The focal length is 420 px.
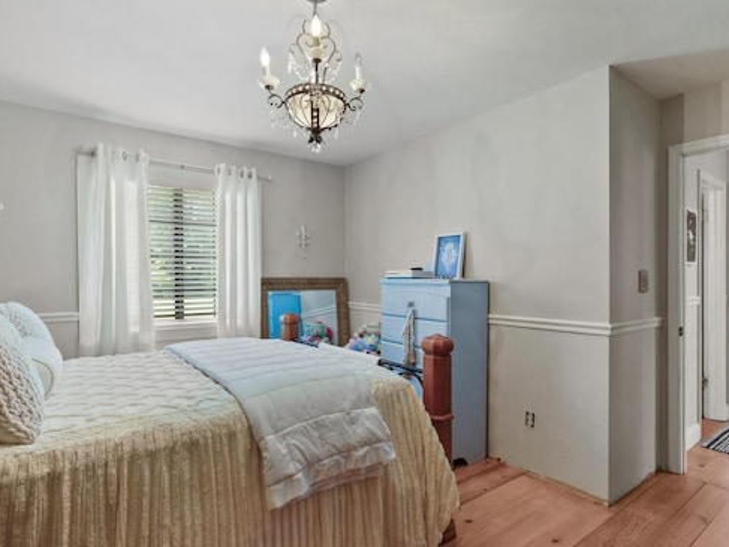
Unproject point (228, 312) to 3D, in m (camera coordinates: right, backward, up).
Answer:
(-1.17, -3.53, -0.33)

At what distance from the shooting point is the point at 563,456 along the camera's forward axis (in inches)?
101

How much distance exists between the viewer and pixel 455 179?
3.19 meters

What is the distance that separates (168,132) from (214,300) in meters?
1.43

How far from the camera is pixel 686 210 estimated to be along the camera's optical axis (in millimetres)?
2912

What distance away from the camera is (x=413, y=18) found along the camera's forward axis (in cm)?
187

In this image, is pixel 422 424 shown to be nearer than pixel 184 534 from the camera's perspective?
No

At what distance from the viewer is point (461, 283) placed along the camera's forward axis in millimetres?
2776

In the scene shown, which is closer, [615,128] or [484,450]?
[615,128]

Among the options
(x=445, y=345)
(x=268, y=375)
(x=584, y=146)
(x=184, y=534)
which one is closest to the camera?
(x=184, y=534)

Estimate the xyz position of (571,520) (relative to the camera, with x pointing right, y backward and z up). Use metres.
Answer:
(1.08, -2.22, -1.29)

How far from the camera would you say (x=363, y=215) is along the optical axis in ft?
13.6

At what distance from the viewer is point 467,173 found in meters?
3.10

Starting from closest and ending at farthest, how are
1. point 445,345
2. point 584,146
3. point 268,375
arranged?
point 268,375 → point 445,345 → point 584,146

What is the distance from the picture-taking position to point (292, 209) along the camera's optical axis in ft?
13.1

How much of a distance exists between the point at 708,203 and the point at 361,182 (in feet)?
10.0

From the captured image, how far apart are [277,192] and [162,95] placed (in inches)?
56.0

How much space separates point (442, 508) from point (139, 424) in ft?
4.33

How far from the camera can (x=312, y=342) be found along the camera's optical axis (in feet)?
12.5

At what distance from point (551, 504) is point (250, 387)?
1.90 metres

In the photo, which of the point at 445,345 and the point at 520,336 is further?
the point at 520,336

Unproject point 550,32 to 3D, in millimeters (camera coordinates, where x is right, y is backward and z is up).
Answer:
(885, -1995, 1153)

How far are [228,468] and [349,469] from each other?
1.47 ft
